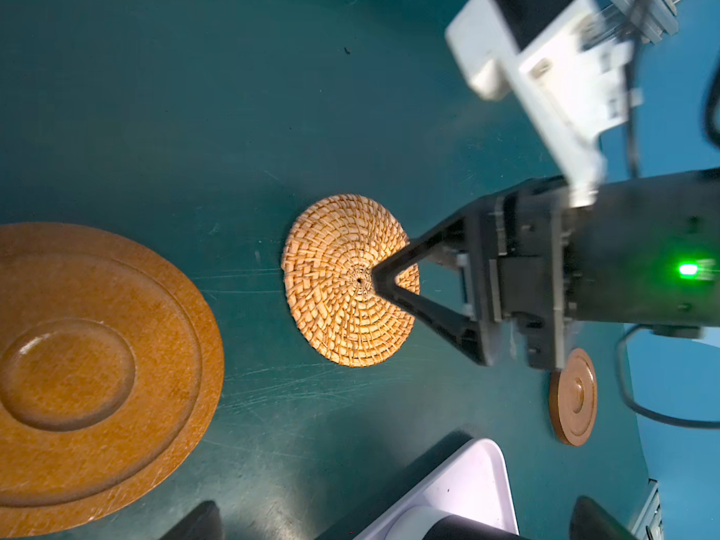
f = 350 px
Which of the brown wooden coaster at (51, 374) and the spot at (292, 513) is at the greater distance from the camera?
the spot at (292, 513)
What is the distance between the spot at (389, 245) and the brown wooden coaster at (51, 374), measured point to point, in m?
approx. 0.182 metres
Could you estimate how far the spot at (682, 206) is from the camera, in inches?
approx. 4.4 inches
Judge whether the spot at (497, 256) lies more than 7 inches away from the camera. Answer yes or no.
no
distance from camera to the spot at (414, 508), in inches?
approx. 9.1 inches
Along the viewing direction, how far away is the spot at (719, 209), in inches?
approx. 4.1 inches
